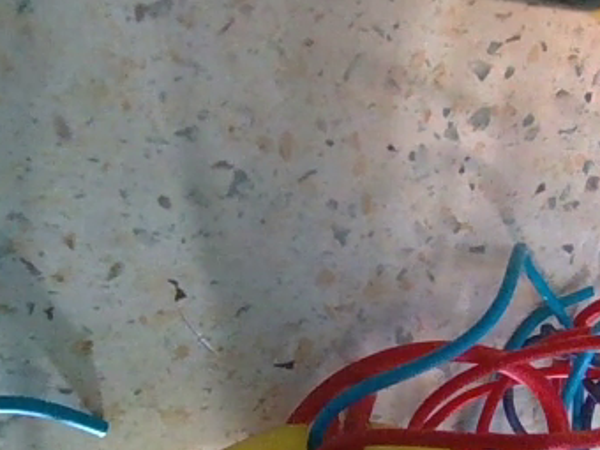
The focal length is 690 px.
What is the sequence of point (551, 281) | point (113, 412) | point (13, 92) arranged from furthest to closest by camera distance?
point (551, 281), point (113, 412), point (13, 92)

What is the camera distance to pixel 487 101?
9.5cm

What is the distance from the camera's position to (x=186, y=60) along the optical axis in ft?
0.244

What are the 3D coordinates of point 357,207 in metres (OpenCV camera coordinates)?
(0.008, -0.002, 0.092)

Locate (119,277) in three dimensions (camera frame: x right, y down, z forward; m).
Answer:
(-0.021, 0.006, 0.081)

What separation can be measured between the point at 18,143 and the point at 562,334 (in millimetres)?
90

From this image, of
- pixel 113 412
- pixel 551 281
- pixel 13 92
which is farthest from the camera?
pixel 551 281

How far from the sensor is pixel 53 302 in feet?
0.259

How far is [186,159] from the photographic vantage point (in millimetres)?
79

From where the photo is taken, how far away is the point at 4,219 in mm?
73

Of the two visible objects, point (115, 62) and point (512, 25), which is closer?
point (115, 62)

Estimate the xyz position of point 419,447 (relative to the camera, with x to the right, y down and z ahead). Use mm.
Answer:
(14, 27, 82)

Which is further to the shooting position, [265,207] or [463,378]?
[463,378]

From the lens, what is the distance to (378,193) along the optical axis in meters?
0.093

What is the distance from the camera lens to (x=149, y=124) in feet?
0.248

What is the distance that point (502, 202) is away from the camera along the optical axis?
0.104m

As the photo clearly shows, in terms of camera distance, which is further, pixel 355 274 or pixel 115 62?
pixel 355 274

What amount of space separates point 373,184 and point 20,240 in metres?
0.044

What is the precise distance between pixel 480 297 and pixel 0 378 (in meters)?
0.071

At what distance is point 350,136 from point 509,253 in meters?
0.038

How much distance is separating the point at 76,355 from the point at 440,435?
4.5cm

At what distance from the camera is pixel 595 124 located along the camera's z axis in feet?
0.350

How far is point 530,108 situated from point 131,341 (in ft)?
0.211
